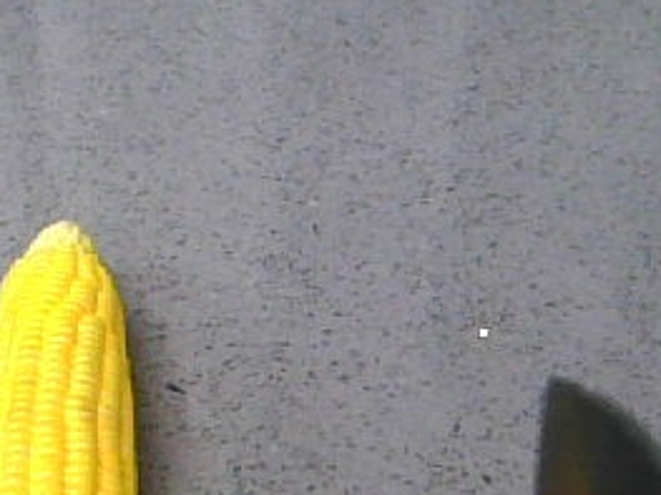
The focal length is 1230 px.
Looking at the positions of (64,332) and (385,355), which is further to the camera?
(385,355)

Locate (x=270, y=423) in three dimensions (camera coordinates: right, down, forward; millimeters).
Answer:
(-19, 54, 387)

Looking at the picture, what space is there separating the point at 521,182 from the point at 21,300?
8.56 inches

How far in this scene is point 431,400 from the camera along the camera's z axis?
399mm

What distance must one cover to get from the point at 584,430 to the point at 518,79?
0.461m

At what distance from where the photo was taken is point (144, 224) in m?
0.465

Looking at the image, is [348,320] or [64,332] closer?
[64,332]

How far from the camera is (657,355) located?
0.421 metres

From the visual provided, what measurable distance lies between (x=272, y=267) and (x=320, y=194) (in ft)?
0.160

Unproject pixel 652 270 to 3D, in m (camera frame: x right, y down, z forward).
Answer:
(0.113, 0.007, 0.457)

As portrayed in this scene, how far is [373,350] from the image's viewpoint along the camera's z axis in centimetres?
41.6

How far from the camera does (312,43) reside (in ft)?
1.907

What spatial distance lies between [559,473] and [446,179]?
0.385 m

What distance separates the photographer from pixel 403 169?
501 mm

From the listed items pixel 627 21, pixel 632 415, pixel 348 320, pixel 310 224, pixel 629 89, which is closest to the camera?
pixel 632 415

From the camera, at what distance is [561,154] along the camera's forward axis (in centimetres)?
51.4

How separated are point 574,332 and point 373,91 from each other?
0.544 ft

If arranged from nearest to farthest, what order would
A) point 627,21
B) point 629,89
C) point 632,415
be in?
point 632,415 → point 629,89 → point 627,21

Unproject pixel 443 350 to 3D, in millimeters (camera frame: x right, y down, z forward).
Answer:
(37, 34, 418)

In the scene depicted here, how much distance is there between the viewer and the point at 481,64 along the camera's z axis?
1.875 feet

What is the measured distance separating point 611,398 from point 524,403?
0.091 feet

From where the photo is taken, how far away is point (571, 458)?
0.360 ft

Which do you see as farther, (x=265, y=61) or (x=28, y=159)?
(x=265, y=61)
